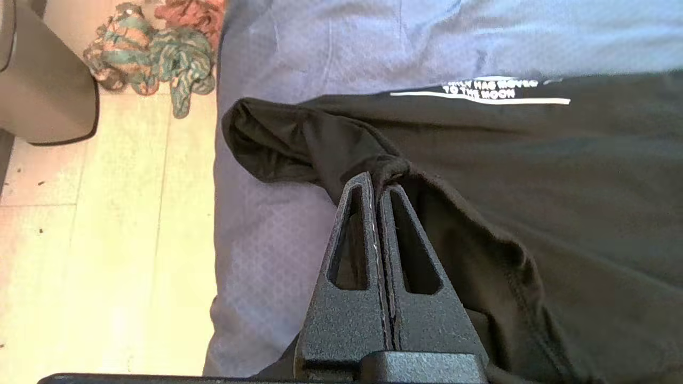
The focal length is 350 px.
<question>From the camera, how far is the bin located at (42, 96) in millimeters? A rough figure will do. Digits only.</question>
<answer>775</answer>
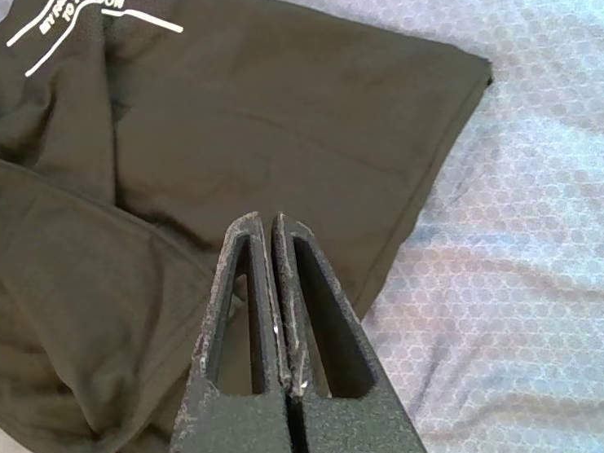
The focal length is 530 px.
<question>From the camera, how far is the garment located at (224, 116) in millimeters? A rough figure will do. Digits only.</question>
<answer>310</answer>
